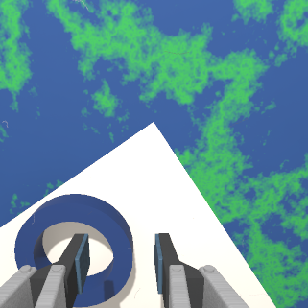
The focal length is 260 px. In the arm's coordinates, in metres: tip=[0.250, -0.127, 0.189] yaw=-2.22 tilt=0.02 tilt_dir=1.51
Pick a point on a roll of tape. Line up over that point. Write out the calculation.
Roll of tape: at (91, 216)
Spot straight below the gripper: (128, 196)
Offset right in the picture ≈ -0.033 m
Offset up in the picture ≈ -0.010 m
Picture right, in the arm's axes = (cos(yaw), sin(yaw)) = (cos(-2.22), sin(-2.22)) = (-0.605, -0.797)
Picture up, in the arm's axes = (-sin(yaw), cos(yaw)) = (0.797, -0.605)
Move = offset right · picture right + offset up · picture up = -0.033 · (-0.605, -0.797) + (-0.010) · (0.797, -0.605) = (0.012, 0.032) m
New position = tip + move = (0.250, -0.127) + (0.012, 0.032) = (0.262, -0.095) m
Distance to move = √(0.012² + 0.032²) = 0.034 m
Already lined up (within 0.02 m)? 0.034 ≥ 0.02, so no
